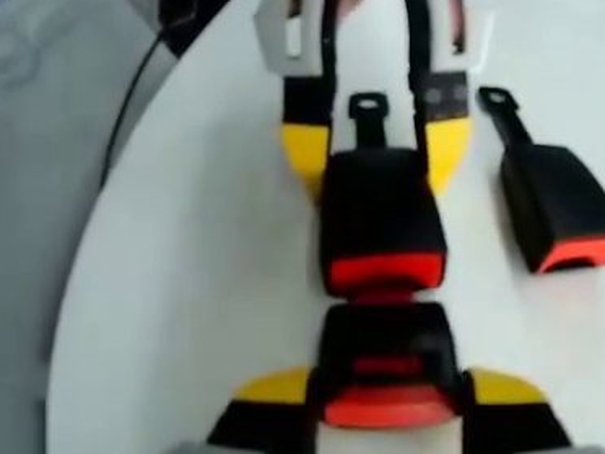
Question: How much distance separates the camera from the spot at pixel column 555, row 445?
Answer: I'd say 2 inches.

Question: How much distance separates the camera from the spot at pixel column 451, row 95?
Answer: I'd say 5 inches.

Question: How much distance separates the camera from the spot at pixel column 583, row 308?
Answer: I'd say 5 inches.

